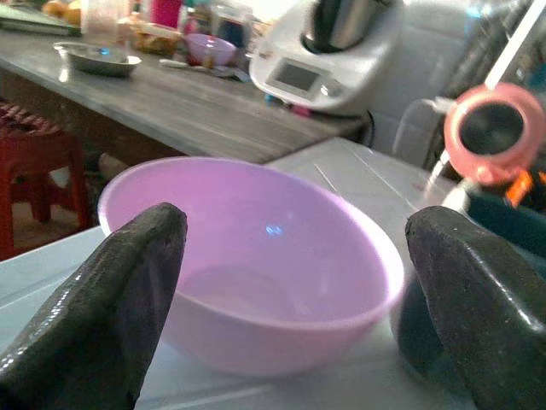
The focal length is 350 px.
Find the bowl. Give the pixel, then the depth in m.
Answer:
(256, 272), 0.218 m

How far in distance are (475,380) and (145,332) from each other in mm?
68

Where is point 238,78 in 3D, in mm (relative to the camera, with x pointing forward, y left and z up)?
(908, 91, 323)

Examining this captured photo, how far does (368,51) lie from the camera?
743 millimetres

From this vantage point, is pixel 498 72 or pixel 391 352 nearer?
pixel 391 352

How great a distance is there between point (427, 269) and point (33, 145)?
41.00 inches

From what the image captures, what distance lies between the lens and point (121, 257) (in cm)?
6.7

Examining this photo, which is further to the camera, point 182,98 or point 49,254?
point 182,98

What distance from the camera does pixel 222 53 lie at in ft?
3.120

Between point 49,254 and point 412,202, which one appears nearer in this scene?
point 49,254

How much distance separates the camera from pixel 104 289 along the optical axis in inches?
2.38

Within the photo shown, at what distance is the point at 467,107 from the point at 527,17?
157mm

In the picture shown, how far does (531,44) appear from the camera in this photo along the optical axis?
0.528 meters

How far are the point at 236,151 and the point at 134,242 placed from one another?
36.5 centimetres

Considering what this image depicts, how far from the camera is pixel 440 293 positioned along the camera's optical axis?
82mm

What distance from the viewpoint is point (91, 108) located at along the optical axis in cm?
48.5

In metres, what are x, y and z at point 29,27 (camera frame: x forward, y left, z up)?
(0.768, 0.542, 0.385)

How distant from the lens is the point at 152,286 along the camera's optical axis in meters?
0.074
